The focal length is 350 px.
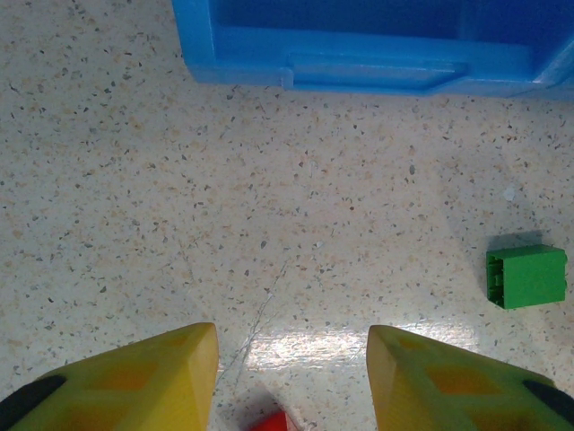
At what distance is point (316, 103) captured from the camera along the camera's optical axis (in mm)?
190

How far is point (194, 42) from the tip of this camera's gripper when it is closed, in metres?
0.104

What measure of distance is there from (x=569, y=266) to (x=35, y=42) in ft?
1.081

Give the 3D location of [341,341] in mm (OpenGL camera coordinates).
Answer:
(33, -76, -210)

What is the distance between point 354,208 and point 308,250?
0.116 ft

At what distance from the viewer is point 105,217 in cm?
18.7

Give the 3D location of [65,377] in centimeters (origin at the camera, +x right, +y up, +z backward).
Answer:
(-4.0, -3.0, -6.3)

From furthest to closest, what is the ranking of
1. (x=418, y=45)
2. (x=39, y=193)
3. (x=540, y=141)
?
1. (x=540, y=141)
2. (x=39, y=193)
3. (x=418, y=45)

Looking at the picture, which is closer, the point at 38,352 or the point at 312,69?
the point at 312,69

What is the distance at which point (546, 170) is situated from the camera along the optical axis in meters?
0.209

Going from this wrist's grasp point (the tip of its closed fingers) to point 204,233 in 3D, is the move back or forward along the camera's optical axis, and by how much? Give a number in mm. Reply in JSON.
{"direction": "forward", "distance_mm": 100}

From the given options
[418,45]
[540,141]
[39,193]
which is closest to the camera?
[418,45]

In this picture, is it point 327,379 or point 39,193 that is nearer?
point 39,193

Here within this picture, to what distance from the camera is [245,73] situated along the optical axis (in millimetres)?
137

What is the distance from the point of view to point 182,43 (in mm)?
121

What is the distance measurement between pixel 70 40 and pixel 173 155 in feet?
0.247

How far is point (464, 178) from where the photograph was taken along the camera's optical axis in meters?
0.204

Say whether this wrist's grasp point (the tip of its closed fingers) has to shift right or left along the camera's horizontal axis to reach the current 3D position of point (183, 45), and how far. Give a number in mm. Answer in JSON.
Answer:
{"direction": "left", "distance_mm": 38}

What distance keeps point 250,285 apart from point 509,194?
0.164 m

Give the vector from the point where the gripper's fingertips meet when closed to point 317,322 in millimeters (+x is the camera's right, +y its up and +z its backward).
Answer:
(17, -29, -113)

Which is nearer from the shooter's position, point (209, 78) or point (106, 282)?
point (209, 78)

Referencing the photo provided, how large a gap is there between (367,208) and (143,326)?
0.471ft

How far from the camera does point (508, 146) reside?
20.4cm

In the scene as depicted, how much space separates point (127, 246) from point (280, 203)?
3.41 inches

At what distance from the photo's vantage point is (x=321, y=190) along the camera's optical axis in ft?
0.646

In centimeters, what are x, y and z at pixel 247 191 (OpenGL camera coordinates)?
(-2.2, 1.3, -19.3)

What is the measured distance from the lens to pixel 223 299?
0.199 meters
